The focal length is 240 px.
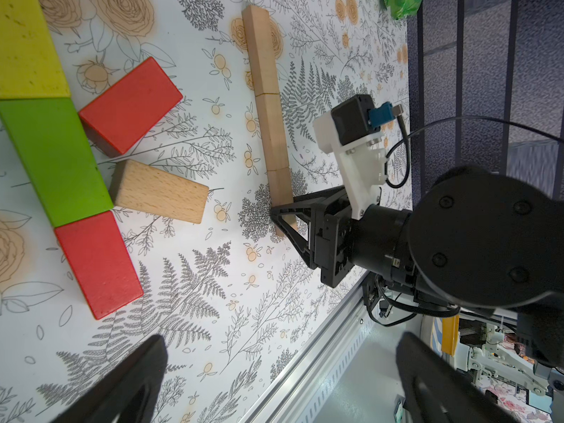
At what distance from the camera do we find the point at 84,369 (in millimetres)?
161

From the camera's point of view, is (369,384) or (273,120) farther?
(369,384)

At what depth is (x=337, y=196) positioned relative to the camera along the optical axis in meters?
0.234

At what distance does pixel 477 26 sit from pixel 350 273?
0.611m

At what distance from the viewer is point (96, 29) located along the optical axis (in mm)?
154

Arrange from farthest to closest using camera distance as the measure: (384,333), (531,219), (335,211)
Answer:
(384,333), (335,211), (531,219)

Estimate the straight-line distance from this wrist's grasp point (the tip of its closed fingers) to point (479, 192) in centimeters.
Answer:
11.4

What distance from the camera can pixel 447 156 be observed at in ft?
2.167

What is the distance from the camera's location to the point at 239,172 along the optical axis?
244 mm

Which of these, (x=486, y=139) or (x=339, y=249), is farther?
(x=486, y=139)

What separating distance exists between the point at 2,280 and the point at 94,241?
0.052 metres

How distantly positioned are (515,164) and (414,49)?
0.370 meters

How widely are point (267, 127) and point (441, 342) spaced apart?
1024mm

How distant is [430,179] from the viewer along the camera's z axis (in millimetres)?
703

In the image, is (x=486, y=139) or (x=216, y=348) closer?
(x=216, y=348)

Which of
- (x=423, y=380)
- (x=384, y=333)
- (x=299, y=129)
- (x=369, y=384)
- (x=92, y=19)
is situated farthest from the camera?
(x=384, y=333)

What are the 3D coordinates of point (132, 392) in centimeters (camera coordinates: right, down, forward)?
(-4.8, 5.4, 7.5)

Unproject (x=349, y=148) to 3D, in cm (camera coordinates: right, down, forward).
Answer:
(5.8, -5.0, 20.3)

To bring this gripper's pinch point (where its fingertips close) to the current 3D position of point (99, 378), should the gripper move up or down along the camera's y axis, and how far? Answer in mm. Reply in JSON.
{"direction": "down", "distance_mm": 61}

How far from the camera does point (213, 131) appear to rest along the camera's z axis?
220 mm

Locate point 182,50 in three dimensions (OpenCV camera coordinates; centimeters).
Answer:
(-8.3, -12.5, 19.5)

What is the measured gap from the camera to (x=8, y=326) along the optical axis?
13.5cm

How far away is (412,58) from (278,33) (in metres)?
0.555

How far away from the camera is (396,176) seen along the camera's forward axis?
582 mm

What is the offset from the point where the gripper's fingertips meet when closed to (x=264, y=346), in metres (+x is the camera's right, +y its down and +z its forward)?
(-0.020, 0.102, 0.191)

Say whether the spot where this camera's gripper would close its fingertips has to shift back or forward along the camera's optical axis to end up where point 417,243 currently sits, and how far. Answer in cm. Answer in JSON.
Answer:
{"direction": "forward", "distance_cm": 3.3}

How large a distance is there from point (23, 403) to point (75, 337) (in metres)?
0.038
